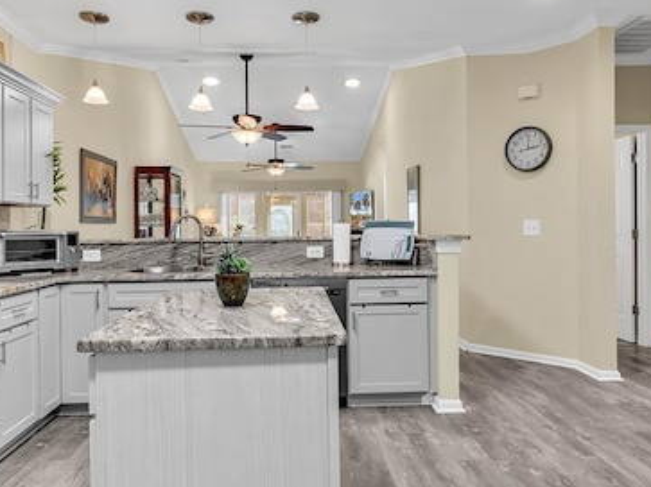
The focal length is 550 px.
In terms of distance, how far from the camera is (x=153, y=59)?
513cm

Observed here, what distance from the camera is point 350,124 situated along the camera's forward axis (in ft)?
29.2

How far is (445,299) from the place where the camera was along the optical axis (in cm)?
347

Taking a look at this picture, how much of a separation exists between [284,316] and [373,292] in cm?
177

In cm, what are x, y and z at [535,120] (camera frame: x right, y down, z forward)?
(176, -104, 466)

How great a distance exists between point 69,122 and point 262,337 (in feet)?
13.0

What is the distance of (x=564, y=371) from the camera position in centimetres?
439

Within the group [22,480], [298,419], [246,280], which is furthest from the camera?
[22,480]

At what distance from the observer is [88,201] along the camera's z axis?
4773 millimetres

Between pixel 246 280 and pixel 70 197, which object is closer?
pixel 246 280

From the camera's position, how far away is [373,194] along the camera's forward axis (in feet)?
29.4

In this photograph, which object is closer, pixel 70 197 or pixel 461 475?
pixel 461 475

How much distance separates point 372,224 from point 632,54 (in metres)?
3.04

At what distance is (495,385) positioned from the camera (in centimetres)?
400

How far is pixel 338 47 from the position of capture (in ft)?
15.7

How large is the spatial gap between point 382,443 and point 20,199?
267cm

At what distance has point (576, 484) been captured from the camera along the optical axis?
251 cm

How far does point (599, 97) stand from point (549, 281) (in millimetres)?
1496

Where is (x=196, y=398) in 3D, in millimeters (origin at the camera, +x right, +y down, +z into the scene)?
(-350, 417, 1478)

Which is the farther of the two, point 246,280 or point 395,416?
point 395,416

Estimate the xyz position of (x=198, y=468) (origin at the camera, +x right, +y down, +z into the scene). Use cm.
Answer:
(-35, 61, 149)

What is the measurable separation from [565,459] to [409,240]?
1.60 metres

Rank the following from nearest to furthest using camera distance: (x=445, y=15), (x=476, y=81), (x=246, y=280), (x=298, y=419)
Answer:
(x=298, y=419)
(x=246, y=280)
(x=445, y=15)
(x=476, y=81)
